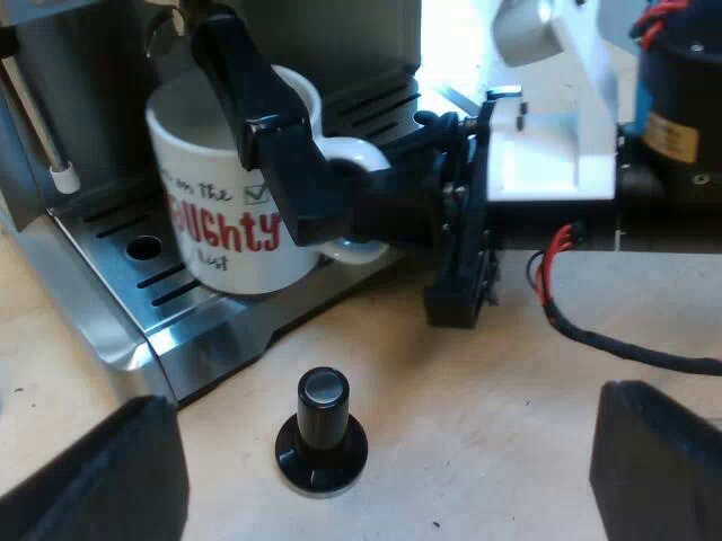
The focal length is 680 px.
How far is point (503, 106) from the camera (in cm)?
30.7
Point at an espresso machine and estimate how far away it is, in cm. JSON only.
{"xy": [68, 135], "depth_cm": 37.4}
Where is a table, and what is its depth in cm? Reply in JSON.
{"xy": [485, 417], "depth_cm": 39.8}
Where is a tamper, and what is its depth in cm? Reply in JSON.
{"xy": [322, 434], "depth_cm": 33.7}
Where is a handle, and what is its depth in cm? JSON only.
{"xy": [361, 152], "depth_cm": 32.5}
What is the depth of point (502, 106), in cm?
30.7
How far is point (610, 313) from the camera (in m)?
0.457
